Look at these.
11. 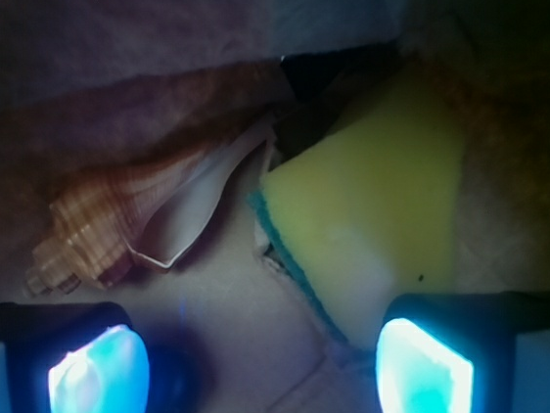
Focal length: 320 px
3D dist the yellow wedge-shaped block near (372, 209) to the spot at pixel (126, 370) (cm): 7.1
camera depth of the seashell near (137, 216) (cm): 8.1
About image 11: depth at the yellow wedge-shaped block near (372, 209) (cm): 8.3
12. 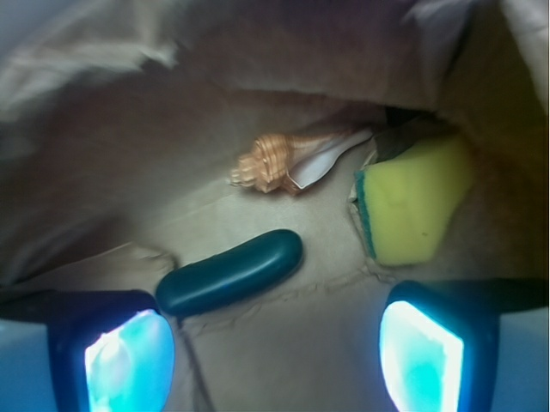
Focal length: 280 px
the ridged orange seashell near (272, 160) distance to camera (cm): 13.1
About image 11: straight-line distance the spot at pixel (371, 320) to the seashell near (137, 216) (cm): 6.7
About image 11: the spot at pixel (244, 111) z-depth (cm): 10.2
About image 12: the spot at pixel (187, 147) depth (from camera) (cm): 14.5
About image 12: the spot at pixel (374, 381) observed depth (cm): 13.6
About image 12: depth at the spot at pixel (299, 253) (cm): 13.4
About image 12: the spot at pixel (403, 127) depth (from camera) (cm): 14.7
